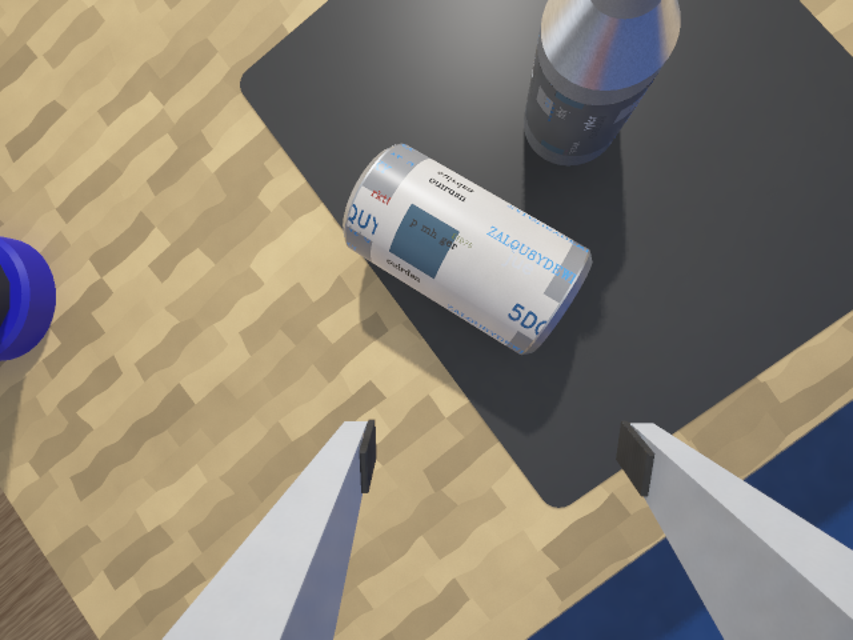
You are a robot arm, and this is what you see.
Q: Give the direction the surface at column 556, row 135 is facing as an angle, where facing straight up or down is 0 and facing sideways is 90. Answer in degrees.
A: 90°
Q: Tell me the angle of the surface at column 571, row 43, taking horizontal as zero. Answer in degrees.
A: 57°
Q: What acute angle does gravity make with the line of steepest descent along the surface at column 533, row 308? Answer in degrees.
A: 70°
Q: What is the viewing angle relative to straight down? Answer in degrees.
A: 8°
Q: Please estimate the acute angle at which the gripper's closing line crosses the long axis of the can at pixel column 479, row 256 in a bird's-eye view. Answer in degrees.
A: 32°
